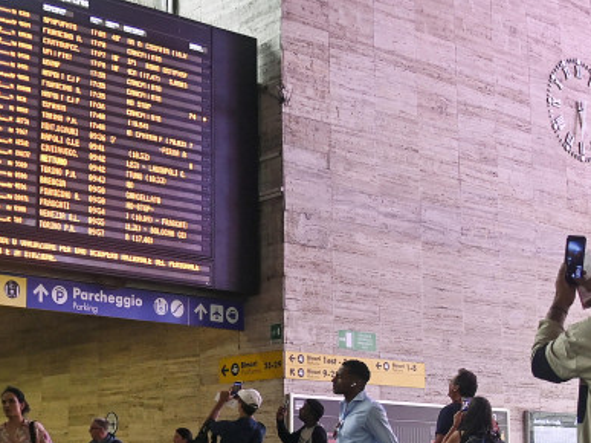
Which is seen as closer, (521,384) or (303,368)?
(303,368)

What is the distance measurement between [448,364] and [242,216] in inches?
149

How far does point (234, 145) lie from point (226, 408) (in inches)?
134

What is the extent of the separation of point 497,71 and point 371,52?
2.59m

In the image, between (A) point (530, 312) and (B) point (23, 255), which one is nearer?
(B) point (23, 255)

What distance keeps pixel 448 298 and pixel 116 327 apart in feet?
15.6

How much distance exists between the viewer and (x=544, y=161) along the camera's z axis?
18.3 metres

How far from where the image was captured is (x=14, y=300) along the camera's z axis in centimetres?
1276

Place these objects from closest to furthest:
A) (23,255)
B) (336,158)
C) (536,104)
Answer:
(23,255) < (336,158) < (536,104)

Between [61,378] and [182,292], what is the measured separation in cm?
401

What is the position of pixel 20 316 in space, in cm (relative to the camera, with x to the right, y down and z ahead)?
(-444, 154, 1855)

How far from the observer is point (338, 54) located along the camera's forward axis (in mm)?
15721

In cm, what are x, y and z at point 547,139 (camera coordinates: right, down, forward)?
(390, -126, 1837)

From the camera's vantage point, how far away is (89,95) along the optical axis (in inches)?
518

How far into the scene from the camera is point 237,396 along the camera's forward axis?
933 cm

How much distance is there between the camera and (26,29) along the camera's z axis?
12856 millimetres

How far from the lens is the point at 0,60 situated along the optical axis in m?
12.6

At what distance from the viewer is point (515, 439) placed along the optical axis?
1682cm

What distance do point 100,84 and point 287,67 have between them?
2.82 meters

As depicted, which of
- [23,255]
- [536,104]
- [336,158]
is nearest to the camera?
[23,255]

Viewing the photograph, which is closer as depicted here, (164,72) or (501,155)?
(164,72)

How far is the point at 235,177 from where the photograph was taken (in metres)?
14.6

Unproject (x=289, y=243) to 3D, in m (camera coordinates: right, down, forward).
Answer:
(-0.08, 0.28, 14.61)
